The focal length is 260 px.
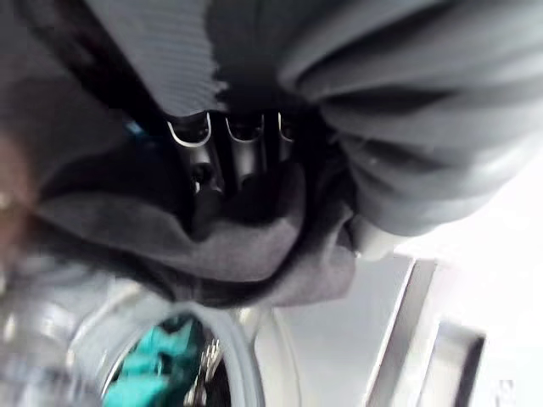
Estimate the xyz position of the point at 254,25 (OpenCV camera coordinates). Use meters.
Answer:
(-0.005, -0.044, 0.060)

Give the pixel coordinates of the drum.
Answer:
(162, 373)

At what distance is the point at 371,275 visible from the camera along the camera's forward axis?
0.244m

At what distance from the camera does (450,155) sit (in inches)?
2.43

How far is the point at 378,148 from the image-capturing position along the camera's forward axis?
7.1cm

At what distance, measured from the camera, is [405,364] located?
0.694ft

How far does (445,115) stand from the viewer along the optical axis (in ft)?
0.183

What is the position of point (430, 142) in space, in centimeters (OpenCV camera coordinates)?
(3.5, -1.7, 6.1)

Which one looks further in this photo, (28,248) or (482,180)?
(28,248)

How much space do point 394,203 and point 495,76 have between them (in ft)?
0.124

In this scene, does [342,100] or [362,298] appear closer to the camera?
[342,100]

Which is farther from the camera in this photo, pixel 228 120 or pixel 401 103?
pixel 228 120

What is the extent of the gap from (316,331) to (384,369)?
62 millimetres

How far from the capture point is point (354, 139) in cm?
7.4

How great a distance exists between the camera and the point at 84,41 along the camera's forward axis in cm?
8.9

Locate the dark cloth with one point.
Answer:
(255, 246)

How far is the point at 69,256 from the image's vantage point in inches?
5.13

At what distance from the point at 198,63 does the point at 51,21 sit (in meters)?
0.053

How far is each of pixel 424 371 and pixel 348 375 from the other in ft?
0.192
